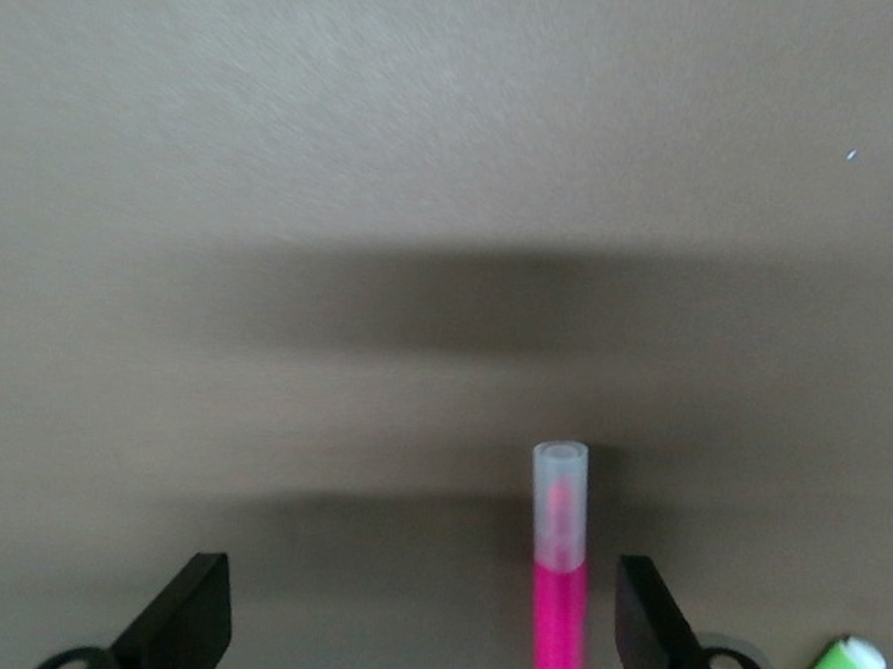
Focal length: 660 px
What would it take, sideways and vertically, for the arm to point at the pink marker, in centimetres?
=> Along its own axes, the gripper should go toward the pink marker by 3.7 centimeters right and 2.0 centimeters down.
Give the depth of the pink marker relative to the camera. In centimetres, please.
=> The pink marker is at a depth of 19.6 centimeters.
